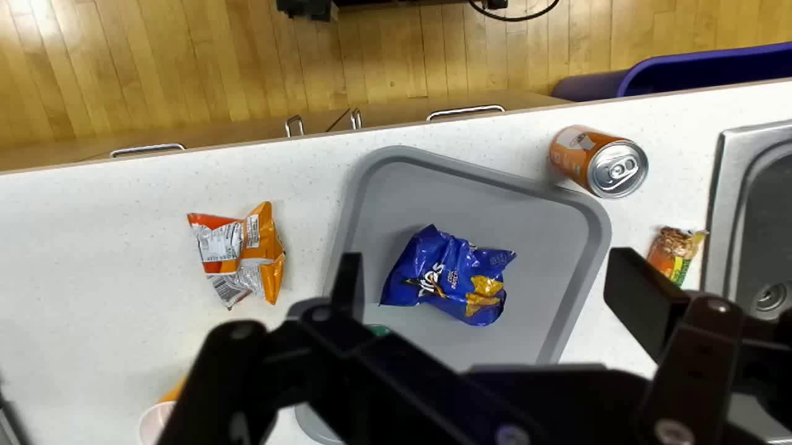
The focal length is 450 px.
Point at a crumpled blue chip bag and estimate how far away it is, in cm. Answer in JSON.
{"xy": [446, 277], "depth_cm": 50.1}
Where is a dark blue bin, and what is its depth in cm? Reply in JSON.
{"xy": [680, 70], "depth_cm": 99.7}
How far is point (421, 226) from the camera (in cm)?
52.4
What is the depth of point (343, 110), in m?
1.364
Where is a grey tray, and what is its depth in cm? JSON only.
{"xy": [396, 203], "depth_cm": 51.5}
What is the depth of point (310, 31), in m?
1.297
